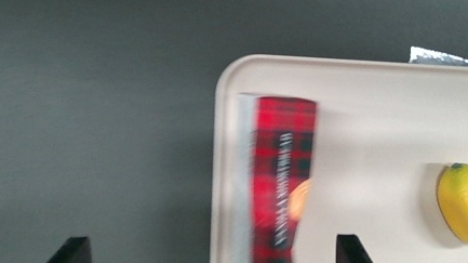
From the viewpoint of this photo, the tray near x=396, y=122 is 38.4 centimetres away.
To line the gripper up with the tray, it needs to move 15.5 centimetres to the right.
